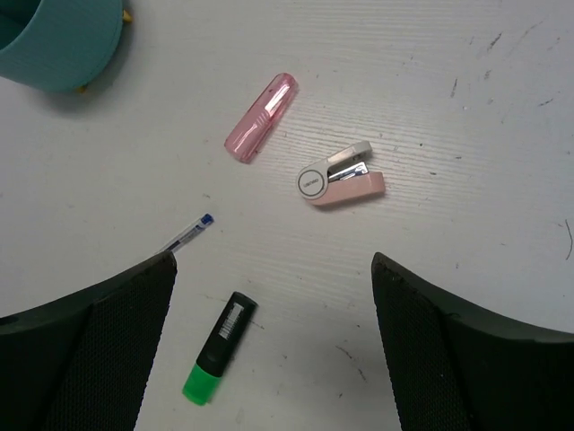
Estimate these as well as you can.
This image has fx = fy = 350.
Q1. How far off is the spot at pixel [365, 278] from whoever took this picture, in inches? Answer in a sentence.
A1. Measured from the camera, the spot at pixel [365, 278] is 11.3 in away.

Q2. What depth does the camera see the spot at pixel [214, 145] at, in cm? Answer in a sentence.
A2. From the viewpoint of this photo, the spot at pixel [214, 145] is 32.8 cm away.

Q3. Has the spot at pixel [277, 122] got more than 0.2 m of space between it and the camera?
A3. yes

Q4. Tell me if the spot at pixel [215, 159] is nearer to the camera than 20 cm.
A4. no

